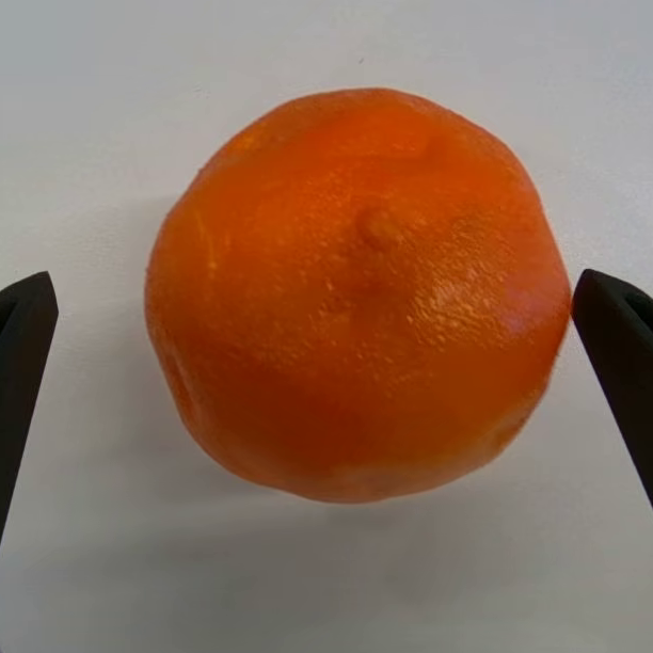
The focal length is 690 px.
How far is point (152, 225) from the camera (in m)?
0.173
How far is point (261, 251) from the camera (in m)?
0.085
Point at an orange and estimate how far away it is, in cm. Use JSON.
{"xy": [359, 289], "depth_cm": 8.4}
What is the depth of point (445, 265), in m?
0.085
